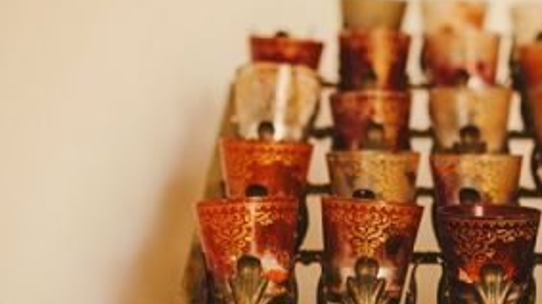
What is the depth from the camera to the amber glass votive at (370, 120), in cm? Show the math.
Edges: (332, 120), (409, 120)
Real span across the line of sight ~ 6.7 cm
Span in pixels = 409 - 332 = 77 px
Focal length ~ 970 px
Distance = focal length * real span / span in pixels = 970 * 6.7 / 77 = 84.4 cm
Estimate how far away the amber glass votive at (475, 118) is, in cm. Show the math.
Edges: (428, 115), (509, 115)
Real span across the line of sight ~ 7.2 cm
Span in pixels = 509 - 428 = 81 px
Distance = focal length * real span / span in pixels = 970 * 7.2 / 81 = 86.2 cm
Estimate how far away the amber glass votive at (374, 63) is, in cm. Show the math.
Edges: (338, 58), (407, 58)
Real span across the line of sight ~ 6.5 cm
Span in pixels = 407 - 338 = 69 px
Distance = focal length * real span / span in pixels = 970 * 6.5 / 69 = 91.4 cm
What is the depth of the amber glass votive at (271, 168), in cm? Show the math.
Edges: (221, 167), (309, 168)
Real span across the line of sight ~ 6.8 cm
Span in pixels = sqrt((309 - 221)**2 + (168 - 167)**2) = 88 px
Distance = focal length * real span / span in pixels = 970 * 6.8 / 88 = 75.0 cm
